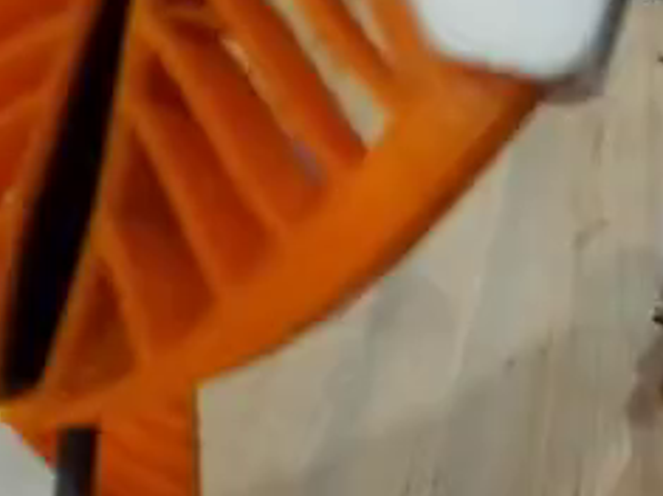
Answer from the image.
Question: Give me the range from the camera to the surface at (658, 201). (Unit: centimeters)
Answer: Measured from the camera, the surface at (658, 201) is 62.1 cm away.

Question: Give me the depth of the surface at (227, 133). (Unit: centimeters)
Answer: The surface at (227, 133) lies at roughly 11.6 cm from the camera.

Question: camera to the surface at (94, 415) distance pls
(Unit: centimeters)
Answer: From the lens, the surface at (94, 415) is about 12.5 cm away.

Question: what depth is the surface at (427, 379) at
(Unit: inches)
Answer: From the viewpoint of this photo, the surface at (427, 379) is 17.9 in away.

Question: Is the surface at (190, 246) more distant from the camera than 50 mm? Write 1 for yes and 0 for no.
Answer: 1

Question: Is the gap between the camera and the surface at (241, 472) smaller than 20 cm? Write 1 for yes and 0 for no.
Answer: 0

